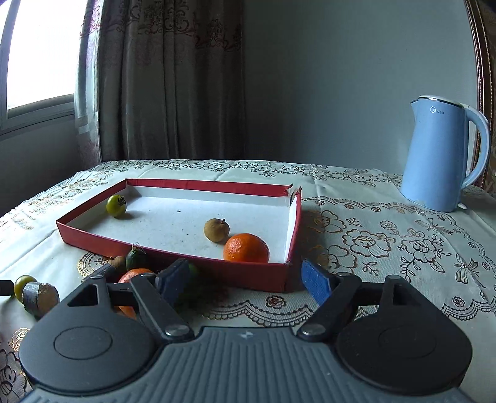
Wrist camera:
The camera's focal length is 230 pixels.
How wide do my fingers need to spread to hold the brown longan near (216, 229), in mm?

Around 31 mm across.

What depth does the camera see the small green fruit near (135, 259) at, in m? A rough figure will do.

Approximately 0.19 m.

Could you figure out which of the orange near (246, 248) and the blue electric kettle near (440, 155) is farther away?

Looks like the blue electric kettle.

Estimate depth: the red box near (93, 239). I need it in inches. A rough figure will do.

9 in.

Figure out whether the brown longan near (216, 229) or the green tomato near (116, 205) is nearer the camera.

The brown longan sits closer.

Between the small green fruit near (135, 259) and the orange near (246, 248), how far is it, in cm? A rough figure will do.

Around 10 cm, point to point.

